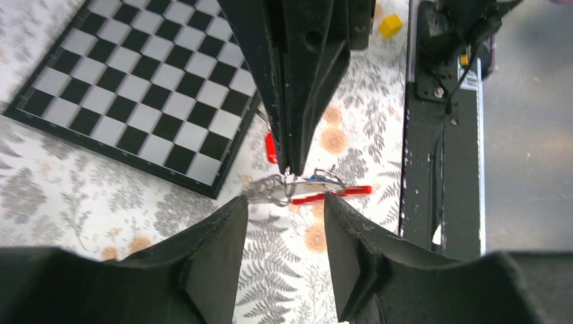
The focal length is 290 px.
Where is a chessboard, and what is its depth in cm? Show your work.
Pixel: (140, 89)
Opposite edges: (58, 37), (253, 115)
Size in the image = √((253 - 58)² + (115 - 37)²) = 210 px
Physical size ≈ 30.9 cm
Distance from the camera = focal length × physical size / size in the image = 290 × 30.9 / 210 = 42.7 cm
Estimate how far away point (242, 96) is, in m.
0.425
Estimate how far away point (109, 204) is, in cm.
39.1
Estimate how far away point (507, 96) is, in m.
0.489
